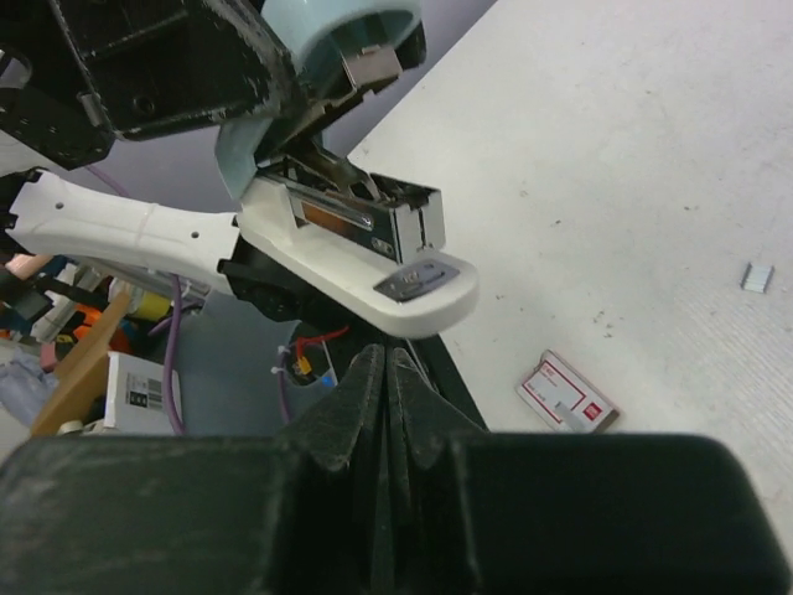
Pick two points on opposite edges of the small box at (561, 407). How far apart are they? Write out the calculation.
Actual span ≈ 3.9 cm
Edge pixels: (548, 422), (585, 380)
Apparent span = √((585 − 548)² + (422 − 380)²) = 56 px
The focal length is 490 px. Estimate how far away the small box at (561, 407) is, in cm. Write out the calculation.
Distance from the camera = focal length × actual span / apparent span = 490 × 3.9 / 56 = 34.1 cm
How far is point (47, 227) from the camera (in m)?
0.420
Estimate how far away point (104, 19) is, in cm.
13.3
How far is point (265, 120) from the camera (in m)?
0.129
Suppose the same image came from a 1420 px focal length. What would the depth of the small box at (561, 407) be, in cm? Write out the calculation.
Distance from the camera = focal length × actual span / apparent span = 1420 × 3.9 / 56 = 98.9 cm
